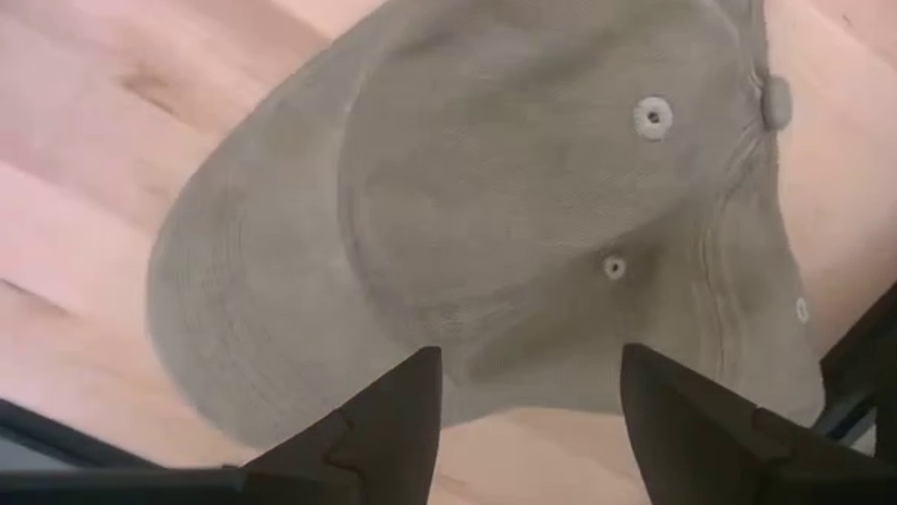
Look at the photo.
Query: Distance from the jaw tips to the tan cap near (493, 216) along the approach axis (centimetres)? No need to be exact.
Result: 3
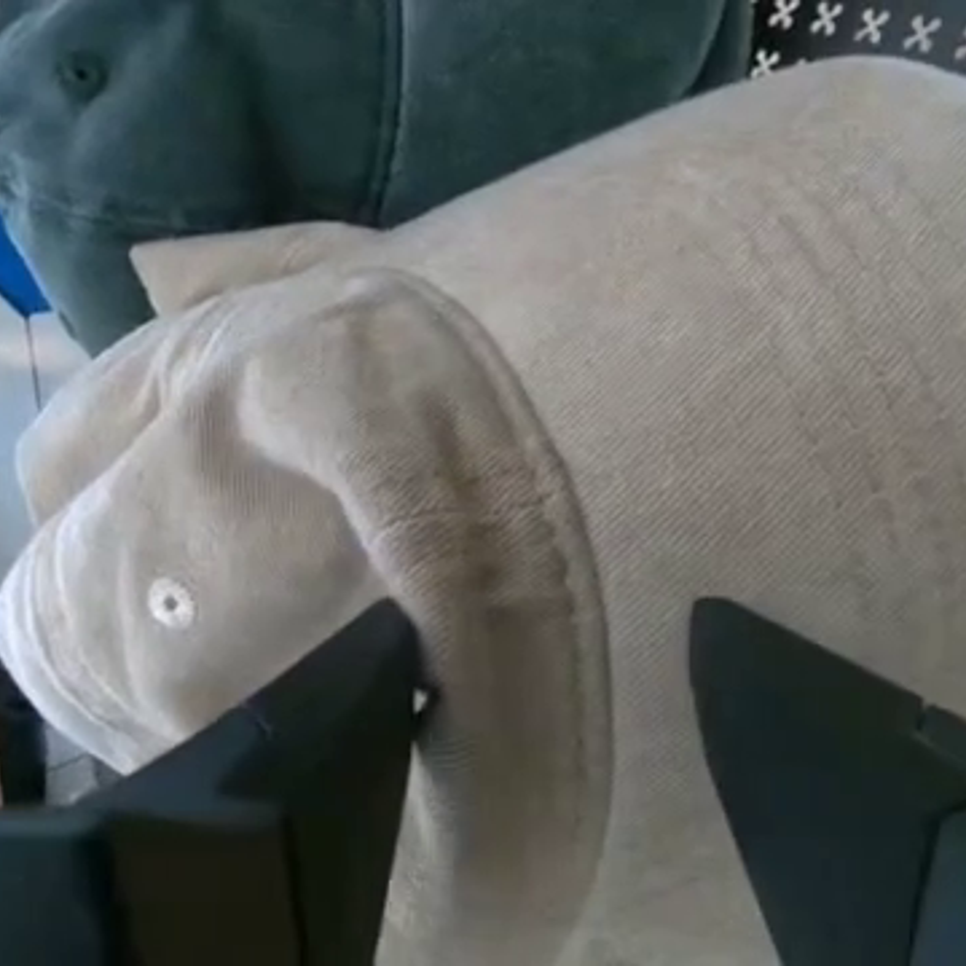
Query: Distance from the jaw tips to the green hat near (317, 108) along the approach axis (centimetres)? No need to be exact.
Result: 12
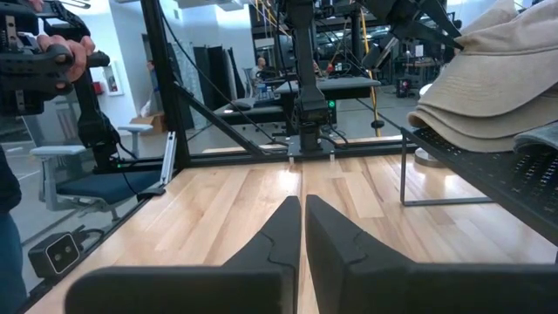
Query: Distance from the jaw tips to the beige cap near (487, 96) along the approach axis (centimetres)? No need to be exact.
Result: 23
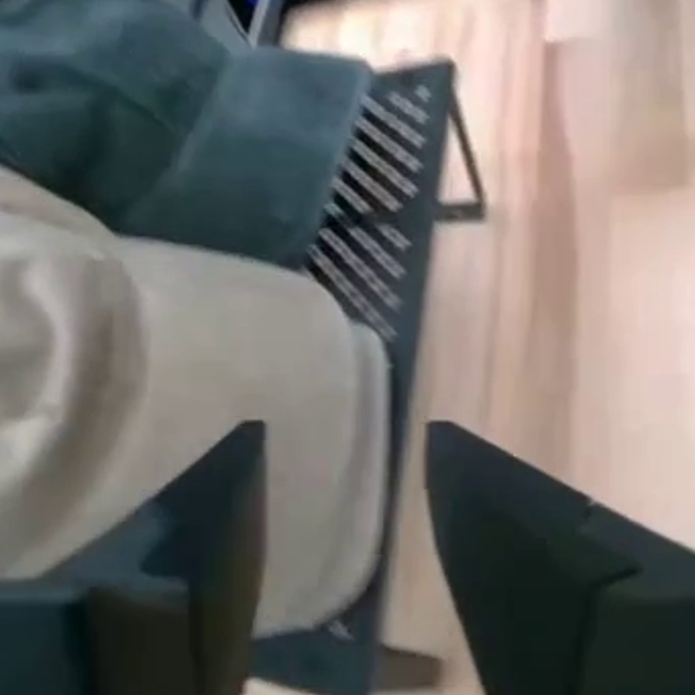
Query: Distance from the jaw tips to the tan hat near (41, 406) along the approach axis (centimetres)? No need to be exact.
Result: 9
